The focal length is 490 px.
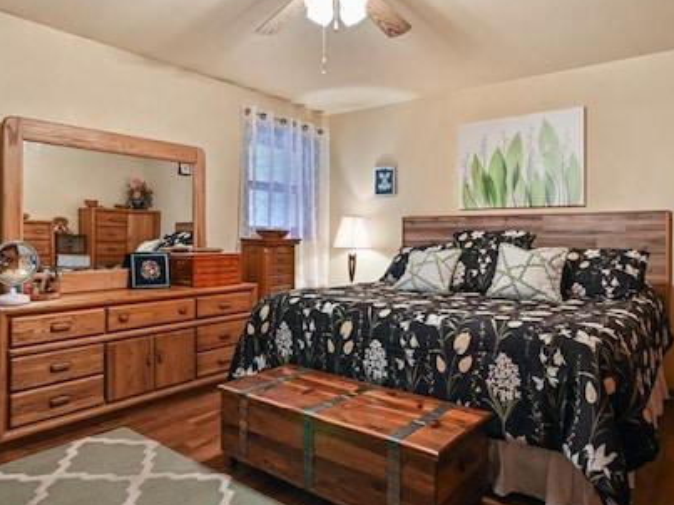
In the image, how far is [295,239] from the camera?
14.5 feet

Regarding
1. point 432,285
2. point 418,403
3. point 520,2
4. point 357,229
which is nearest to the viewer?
point 418,403

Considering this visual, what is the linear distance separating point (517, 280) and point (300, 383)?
1504mm

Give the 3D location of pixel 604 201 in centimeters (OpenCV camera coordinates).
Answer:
(200, -39, 366)

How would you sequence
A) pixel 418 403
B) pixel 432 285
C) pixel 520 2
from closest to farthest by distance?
pixel 418 403 → pixel 520 2 → pixel 432 285

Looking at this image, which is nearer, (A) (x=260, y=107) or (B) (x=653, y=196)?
(B) (x=653, y=196)

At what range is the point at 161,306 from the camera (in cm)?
319

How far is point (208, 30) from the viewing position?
3086mm

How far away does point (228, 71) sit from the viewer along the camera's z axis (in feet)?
12.7

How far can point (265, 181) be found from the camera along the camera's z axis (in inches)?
177

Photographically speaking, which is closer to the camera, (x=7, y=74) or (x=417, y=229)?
(x=7, y=74)

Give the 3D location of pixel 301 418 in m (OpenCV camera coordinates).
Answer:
(-0.14, 0.67, 2.02)

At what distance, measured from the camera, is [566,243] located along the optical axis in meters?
3.76

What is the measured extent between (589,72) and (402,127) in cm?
164

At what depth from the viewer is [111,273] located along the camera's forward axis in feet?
10.9

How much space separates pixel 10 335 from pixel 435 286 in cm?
246

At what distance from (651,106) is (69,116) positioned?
4.03 meters

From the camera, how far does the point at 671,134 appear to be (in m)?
3.39

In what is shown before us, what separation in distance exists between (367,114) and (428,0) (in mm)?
2293

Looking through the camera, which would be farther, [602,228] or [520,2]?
[602,228]

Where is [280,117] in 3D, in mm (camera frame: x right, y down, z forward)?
(-548, -1298, 4616)

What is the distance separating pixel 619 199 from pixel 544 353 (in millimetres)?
2219

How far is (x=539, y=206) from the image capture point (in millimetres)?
3902
